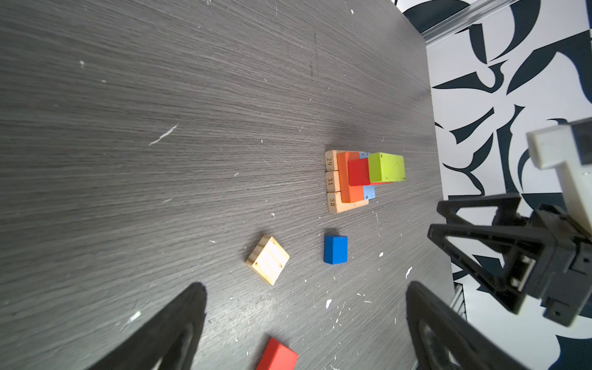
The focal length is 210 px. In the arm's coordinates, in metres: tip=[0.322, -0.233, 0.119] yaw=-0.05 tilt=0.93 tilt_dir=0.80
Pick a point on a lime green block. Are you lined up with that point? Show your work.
Lime green block: pixel (386, 168)
Going straight down, the gripper lands at: (216, 260)
Gap right in the picture ≈ 0.147 m
Gap up in the picture ≈ 0.081 m
Picture right, in the arm's axes = (cos(yaw), sin(yaw)) = (cos(-0.05), sin(-0.05)) = (0.999, -0.050)
Picture up, in the arm's axes = (-sin(yaw), cos(yaw)) = (0.050, 0.999)
Move = gap right × picture right + gap up × picture up = 0.147 × (0.999, -0.050) + 0.081 × (0.050, 0.999) = (0.151, 0.074) m
Target = tip + move = (0.322, -0.233) + (0.151, 0.074) = (0.473, -0.159) m
Length of the move = √(0.151² + 0.074²) = 0.168 m
Lined up (within 0.02 m)? 0.168 ≥ 0.02, so no
